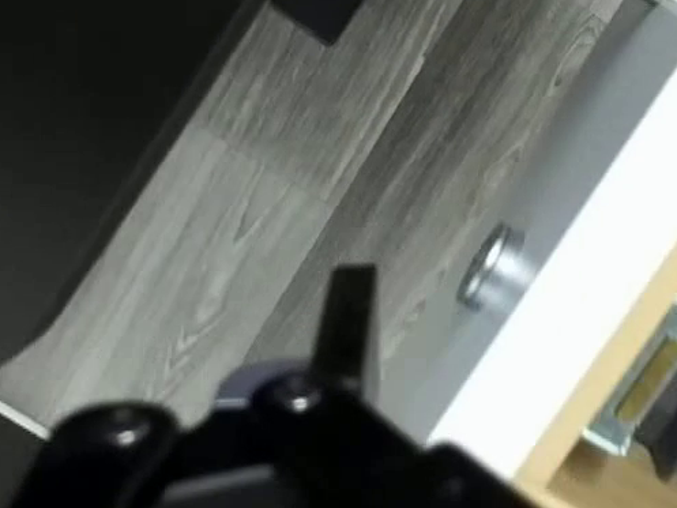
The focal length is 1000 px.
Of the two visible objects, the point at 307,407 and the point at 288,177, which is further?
the point at 288,177

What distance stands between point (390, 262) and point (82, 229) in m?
0.794

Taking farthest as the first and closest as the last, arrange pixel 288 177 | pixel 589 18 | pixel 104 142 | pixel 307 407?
pixel 288 177 > pixel 589 18 > pixel 104 142 > pixel 307 407

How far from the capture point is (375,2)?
947 millimetres

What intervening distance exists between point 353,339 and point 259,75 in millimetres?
872

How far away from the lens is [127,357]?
1078mm

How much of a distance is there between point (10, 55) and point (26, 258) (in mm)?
44

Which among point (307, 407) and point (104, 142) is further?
point (104, 142)

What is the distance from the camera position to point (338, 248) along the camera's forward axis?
101.5cm

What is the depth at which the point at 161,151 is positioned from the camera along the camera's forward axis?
221 mm

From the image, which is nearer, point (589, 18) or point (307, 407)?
point (307, 407)

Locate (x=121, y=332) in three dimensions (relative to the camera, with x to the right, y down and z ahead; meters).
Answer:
(-0.222, 0.081, 1.072)

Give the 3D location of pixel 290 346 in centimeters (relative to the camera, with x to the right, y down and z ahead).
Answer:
(-4.7, 9.5, 104.9)

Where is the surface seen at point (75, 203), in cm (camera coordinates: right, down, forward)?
(-5.6, -1.1, 22.3)

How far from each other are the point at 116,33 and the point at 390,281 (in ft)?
2.669

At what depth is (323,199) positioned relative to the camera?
1004mm

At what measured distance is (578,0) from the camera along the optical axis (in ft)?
3.012

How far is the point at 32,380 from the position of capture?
110.1cm

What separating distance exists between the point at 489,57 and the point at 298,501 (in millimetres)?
872

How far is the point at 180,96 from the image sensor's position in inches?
8.44

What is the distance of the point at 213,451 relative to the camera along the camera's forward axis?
119 millimetres

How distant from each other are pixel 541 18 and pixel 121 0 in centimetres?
77.6

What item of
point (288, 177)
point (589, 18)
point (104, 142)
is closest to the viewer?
point (104, 142)
